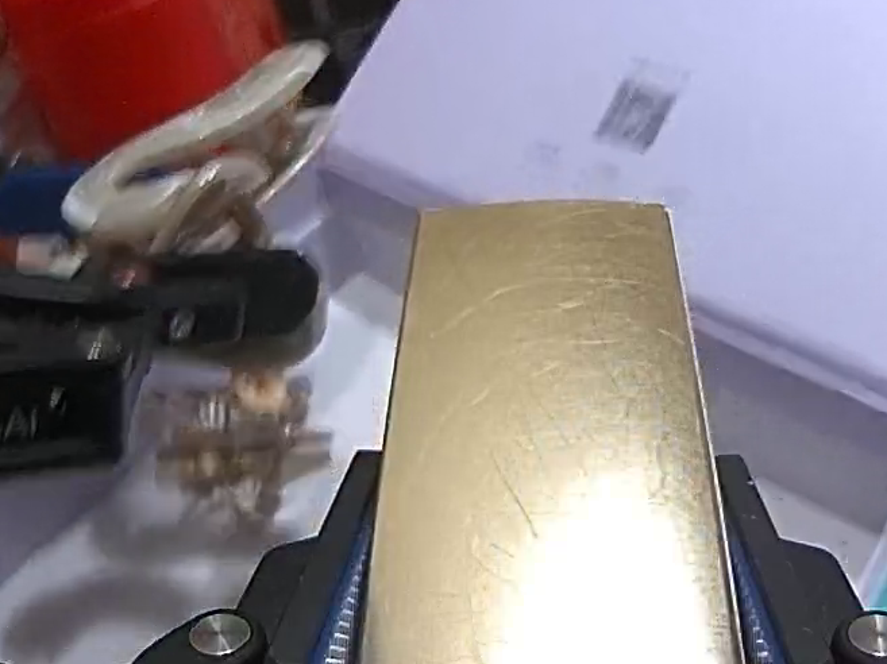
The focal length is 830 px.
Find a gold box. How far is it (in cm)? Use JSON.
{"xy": [548, 639], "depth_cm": 8.6}
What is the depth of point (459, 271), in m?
0.131
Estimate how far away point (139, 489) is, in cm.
24.7
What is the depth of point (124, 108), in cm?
25.6
